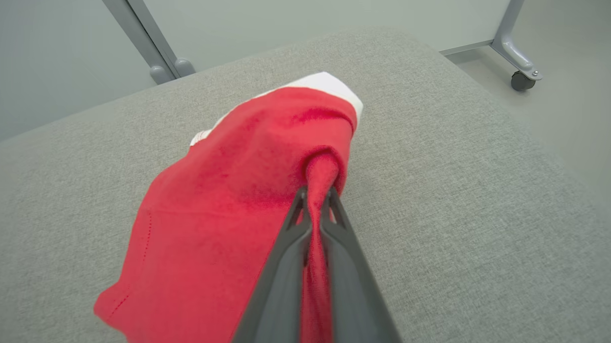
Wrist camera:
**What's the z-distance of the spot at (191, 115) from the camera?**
Approx. 281 millimeters

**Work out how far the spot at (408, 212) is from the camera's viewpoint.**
Approx. 188 millimeters

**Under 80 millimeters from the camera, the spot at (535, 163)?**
No

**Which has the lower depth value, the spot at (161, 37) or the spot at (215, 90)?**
The spot at (215, 90)

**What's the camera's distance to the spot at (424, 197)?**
Approx. 194 millimeters

